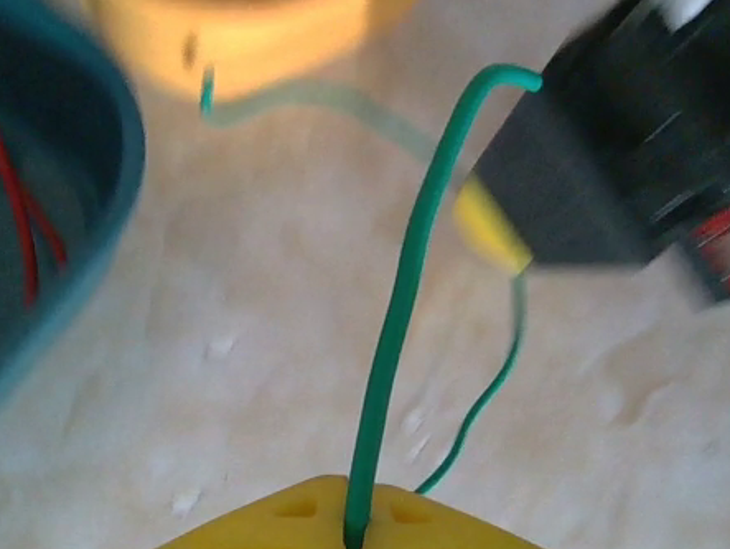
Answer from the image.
Question: Depth estimate for the spot at pixel (323, 2), please.
Answer: About 8.0 inches.

Question: Is the spot at pixel (384, 444) more distant from the camera than 14 inches? Answer yes or no.
Answer: No.

Question: Estimate how far from the lens the spot at pixel (430, 269) is.
Answer: About 10.0 inches.

Question: How far would I have to move to get from the spot at pixel (584, 444) to the spot at pixel (384, 444) in a straight line?
Answer: About 3.1 inches.

Question: Which one's nearer, the spot at pixel (584, 444) or the spot at pixel (45, 253)?
Answer: The spot at pixel (45, 253).

Question: Is it more than 4 inches from the camera to the spot at pixel (234, 384)? Answer yes or no.
Answer: Yes.

Question: Quick check: how far is the spot at pixel (45, 253) from the spot at pixel (234, 384)?
Answer: About 3.0 inches.

